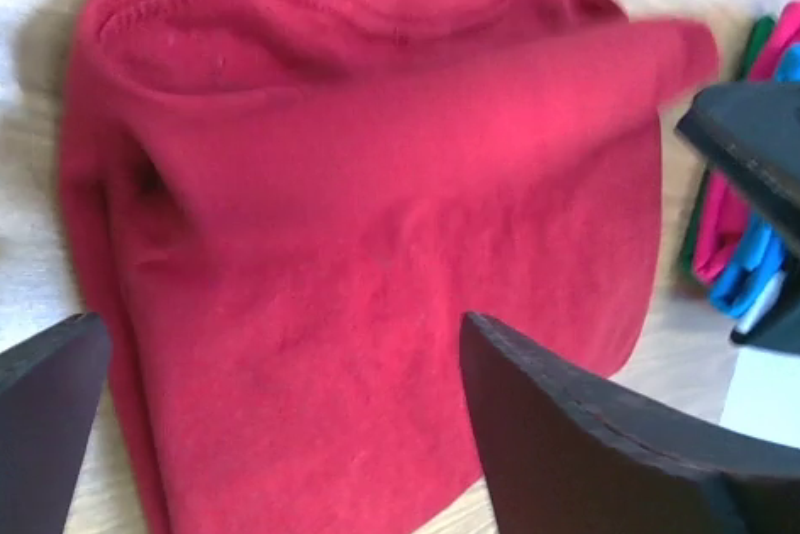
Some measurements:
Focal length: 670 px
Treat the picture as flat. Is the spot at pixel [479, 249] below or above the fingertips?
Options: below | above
above
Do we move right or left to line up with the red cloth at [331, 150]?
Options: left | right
right
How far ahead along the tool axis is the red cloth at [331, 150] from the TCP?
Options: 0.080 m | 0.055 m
0.055 m
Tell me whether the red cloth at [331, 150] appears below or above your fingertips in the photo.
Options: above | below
above
